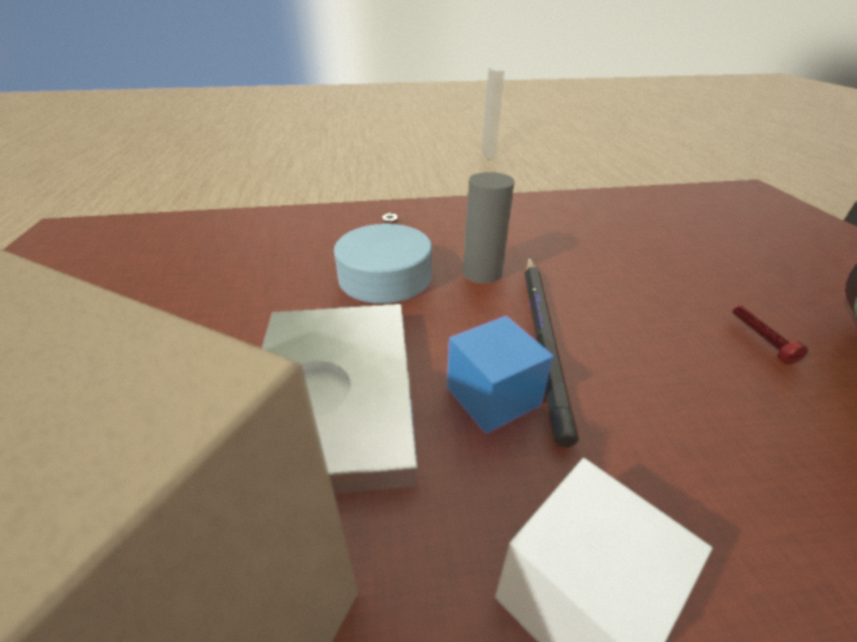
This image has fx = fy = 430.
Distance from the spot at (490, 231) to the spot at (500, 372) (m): 0.103 m
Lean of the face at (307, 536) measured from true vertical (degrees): 0 deg
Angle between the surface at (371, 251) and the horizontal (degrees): 0 deg
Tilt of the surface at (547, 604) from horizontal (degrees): 90 deg
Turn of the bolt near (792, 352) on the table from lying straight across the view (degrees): 79 deg
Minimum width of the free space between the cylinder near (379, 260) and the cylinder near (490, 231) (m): 0.020 m
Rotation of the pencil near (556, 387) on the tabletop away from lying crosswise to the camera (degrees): 85 deg
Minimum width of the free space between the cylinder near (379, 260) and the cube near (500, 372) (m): 0.067 m
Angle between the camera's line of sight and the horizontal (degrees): 38 deg
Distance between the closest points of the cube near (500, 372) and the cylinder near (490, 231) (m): 0.069 m
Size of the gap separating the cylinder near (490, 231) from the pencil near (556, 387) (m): 0.013 m
